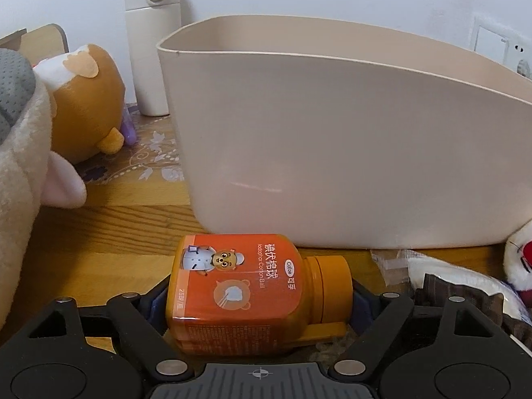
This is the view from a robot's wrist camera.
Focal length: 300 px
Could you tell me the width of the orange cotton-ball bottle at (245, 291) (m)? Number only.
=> 0.051
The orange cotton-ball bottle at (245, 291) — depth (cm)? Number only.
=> 11.1
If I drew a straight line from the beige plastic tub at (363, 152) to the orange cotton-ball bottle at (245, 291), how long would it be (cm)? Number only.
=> 7.6
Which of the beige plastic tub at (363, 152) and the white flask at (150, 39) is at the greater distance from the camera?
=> white flask
